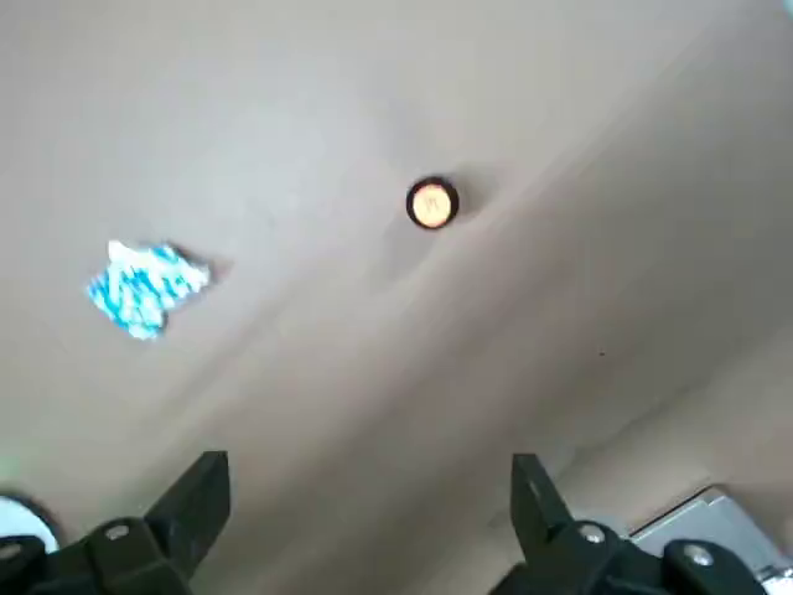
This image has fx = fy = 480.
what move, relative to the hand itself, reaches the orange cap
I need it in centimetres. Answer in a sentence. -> Getting the fingertips onto the orange cap requires moving 3.1 cm to the right, 10.0 cm up and 23.9 cm forward.
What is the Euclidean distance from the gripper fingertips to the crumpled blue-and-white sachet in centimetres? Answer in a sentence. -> The crumpled blue-and-white sachet sits 43.2 cm from the gripper's fingertips.
